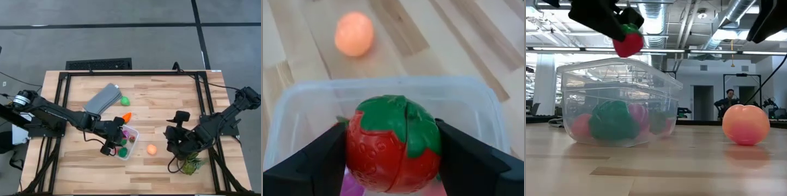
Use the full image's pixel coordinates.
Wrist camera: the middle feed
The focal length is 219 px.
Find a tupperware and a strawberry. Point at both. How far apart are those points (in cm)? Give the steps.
Tupperware: at (312, 104), depth: about 20.1 cm
Strawberry: at (393, 142), depth: about 8.0 cm
Gap across the image: about 6.1 cm
Depth gap = 20.1 - 8.0 = 12.1 cm
Distance = sqrt(gap across the image^2 + depth gap^2) = sqrt(6.1^2 + 12.1^2) = 13.6 cm
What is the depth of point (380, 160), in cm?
8.1
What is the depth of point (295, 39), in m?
0.307
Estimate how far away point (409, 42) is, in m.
0.283
